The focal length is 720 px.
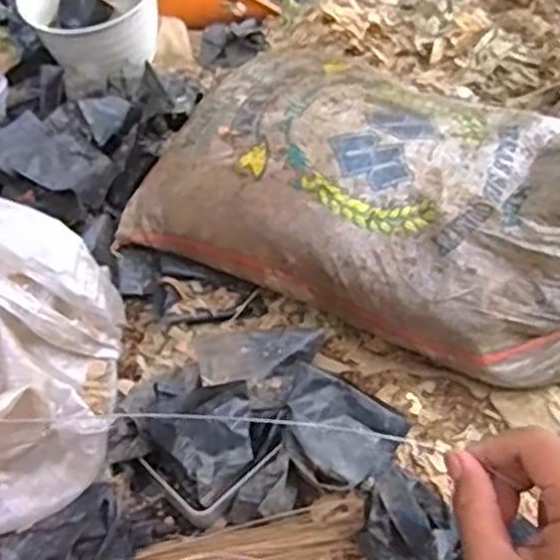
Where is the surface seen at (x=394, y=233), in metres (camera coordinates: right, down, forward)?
(0.143, -0.057, 0.942)

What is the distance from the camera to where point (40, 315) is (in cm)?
86.9

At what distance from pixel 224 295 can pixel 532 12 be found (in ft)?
2.677

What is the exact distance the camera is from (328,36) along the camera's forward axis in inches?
53.05

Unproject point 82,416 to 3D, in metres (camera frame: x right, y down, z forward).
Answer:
(-0.228, 0.157, 0.798)

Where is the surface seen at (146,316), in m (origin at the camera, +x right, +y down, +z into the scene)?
(-0.205, 0.058, 1.079)

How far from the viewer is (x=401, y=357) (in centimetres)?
104.4

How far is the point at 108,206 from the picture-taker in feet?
3.640

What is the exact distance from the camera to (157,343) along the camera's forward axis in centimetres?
103.7

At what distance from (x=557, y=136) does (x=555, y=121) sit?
0.040m

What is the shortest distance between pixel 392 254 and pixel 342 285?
0.074 metres

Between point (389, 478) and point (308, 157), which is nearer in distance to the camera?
point (389, 478)

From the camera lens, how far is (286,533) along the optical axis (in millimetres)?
871

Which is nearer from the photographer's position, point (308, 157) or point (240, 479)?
point (240, 479)

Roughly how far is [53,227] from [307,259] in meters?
0.329

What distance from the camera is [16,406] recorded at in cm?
76.6

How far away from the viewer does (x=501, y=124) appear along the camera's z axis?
1.103 metres

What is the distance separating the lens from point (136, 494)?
87.0 centimetres

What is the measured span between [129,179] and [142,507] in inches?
19.50

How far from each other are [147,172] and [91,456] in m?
0.449

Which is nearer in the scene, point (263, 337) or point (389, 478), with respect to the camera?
point (389, 478)
